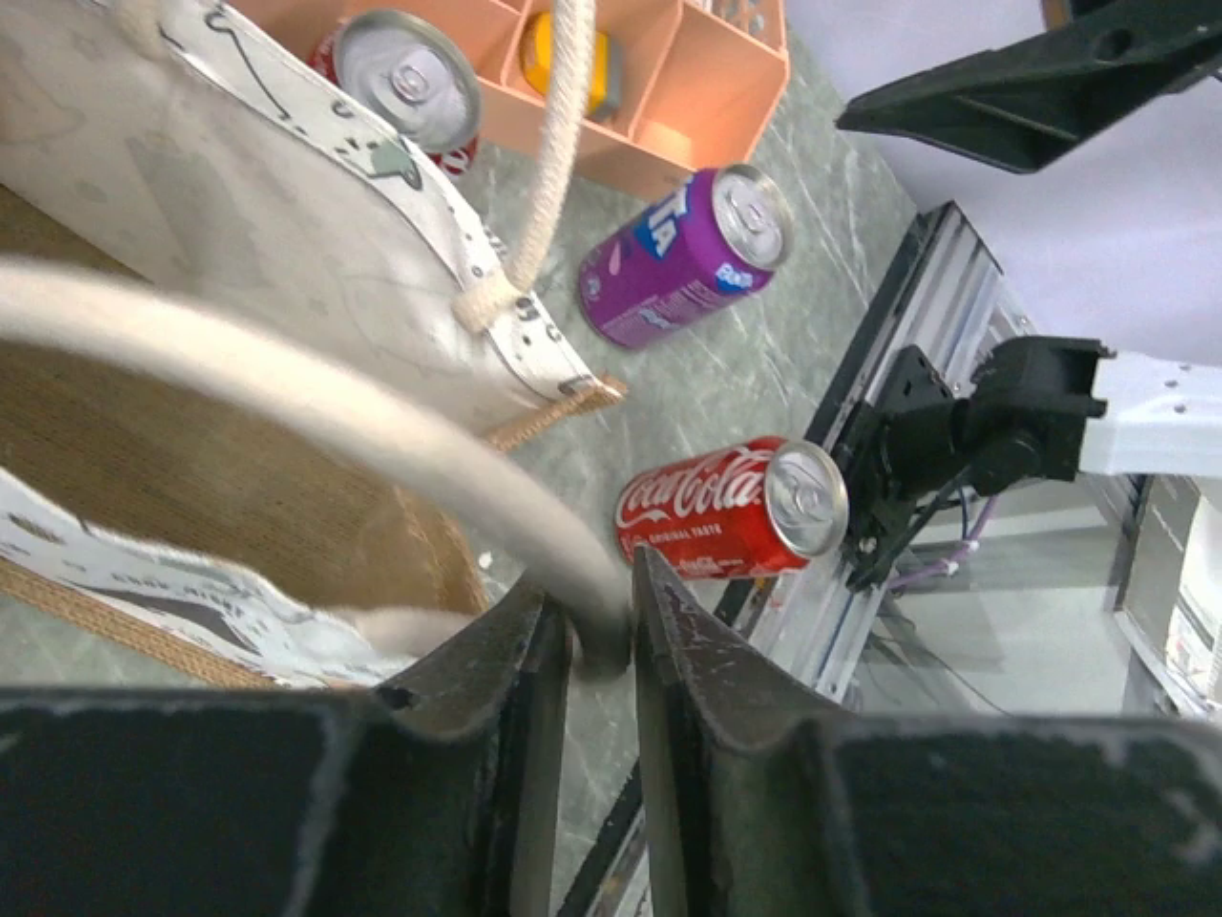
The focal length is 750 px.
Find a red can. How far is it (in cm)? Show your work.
Pixel: (757, 507)
Opposite edges: (713, 453), (750, 576)
Size in pixels = √((750 - 713)² + (576 - 453)²) = 128 px
Actual size ≈ 6.0 cm
Depth = focal length · actual size / size in pixels = 750 · 6.0 / 128 = 35.2 cm
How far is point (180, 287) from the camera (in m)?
0.290
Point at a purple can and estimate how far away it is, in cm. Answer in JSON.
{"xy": [711, 243], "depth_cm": 34.5}
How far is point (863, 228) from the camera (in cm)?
61.3
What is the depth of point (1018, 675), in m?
0.704
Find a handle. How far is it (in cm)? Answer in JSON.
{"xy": [434, 463], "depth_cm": 10.4}
